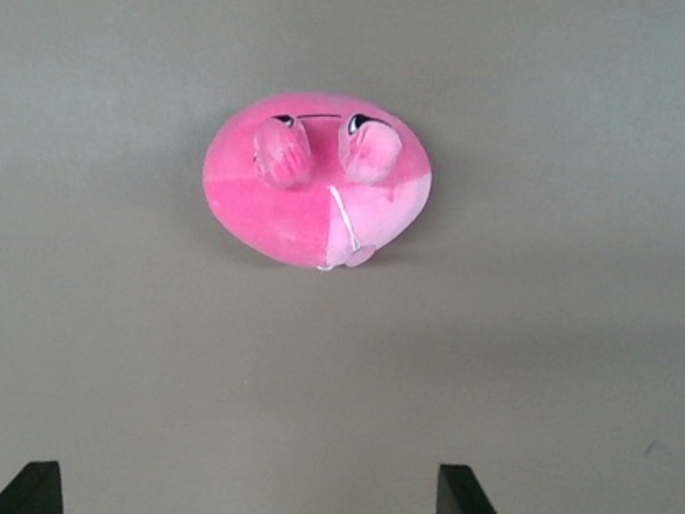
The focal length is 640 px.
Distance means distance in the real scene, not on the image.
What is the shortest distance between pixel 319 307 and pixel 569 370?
0.255m

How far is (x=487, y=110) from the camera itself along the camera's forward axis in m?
0.610

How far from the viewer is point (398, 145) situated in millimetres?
441

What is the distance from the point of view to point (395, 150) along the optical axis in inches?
17.29

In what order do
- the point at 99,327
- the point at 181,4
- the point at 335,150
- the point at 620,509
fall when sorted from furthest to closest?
the point at 620,509 → the point at 99,327 → the point at 181,4 → the point at 335,150

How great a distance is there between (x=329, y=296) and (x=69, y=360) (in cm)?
27.4

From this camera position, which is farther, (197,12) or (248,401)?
(248,401)

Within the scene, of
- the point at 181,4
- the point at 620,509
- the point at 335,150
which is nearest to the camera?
the point at 335,150

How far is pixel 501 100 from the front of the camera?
61.0cm

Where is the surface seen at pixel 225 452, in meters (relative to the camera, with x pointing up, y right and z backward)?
(-0.202, -0.121, -0.649)

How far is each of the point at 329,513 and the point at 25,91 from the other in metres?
0.523

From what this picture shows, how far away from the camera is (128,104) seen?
1.959 ft

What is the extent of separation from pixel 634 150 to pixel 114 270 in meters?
0.514

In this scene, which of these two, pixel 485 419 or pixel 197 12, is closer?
pixel 197 12

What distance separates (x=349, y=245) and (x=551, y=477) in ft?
1.134

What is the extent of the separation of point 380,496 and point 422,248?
0.857ft

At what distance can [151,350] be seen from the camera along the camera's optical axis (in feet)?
2.071

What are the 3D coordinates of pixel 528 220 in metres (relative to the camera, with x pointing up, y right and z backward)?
(0.035, 0.176, -0.626)

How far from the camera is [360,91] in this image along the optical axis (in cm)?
60.4

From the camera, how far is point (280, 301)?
0.629m

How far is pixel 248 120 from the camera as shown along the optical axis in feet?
1.669

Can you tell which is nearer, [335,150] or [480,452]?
[335,150]

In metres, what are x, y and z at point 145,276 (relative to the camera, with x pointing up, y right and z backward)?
(-0.020, -0.197, -0.621)
